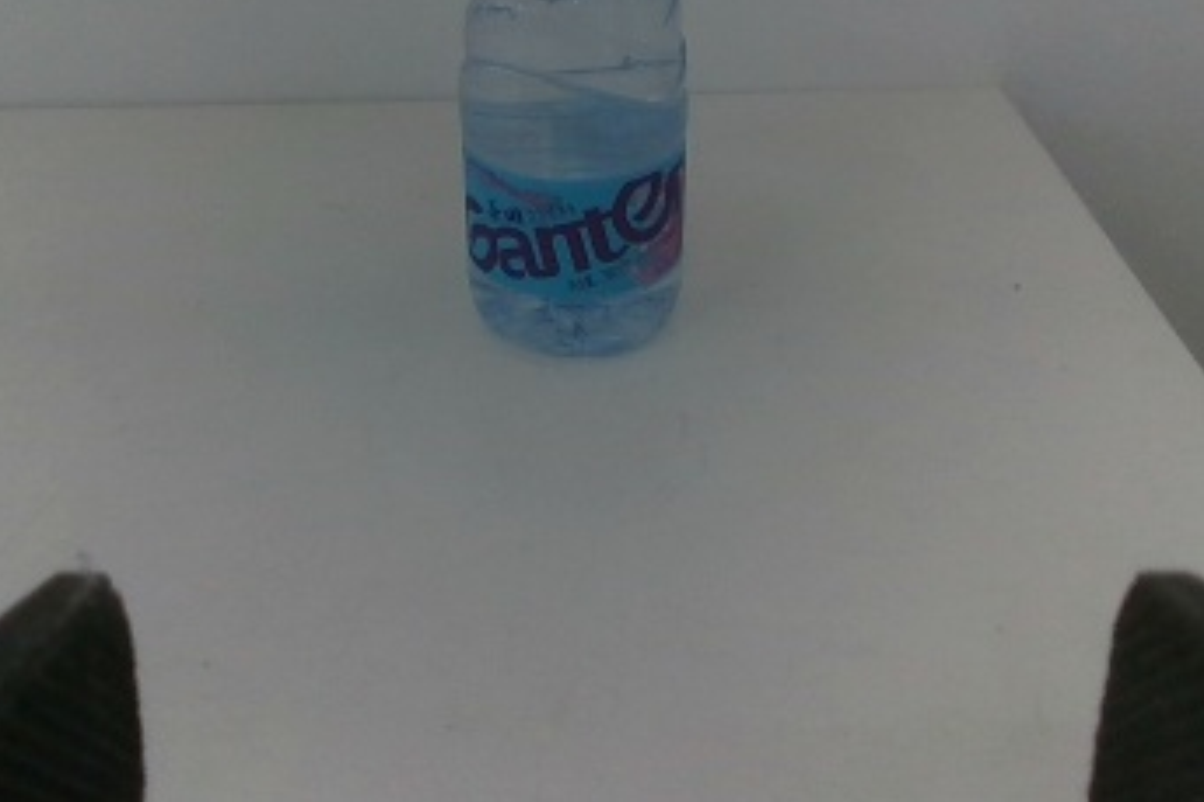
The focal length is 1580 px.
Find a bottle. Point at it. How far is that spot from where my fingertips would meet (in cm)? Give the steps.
Where the fingertips would meet: at (624, 689), depth ≈ 11.9 cm
Bottle: at (572, 78), depth ≈ 42.0 cm
Ahead = object depth − fingertip depth = 42.0 − 11.9 = 30.1 cm
Right of the fingertips ≈ 0.3 cm
Down from the fingertips ≈ -8.2 cm
Distance = √(ahead² + right² + down²) = √(30.1² + 0.3² + (-8.2)²) = 31.2 cm
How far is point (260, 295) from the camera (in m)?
0.498
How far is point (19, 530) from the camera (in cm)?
39.9
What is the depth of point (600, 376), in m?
0.459
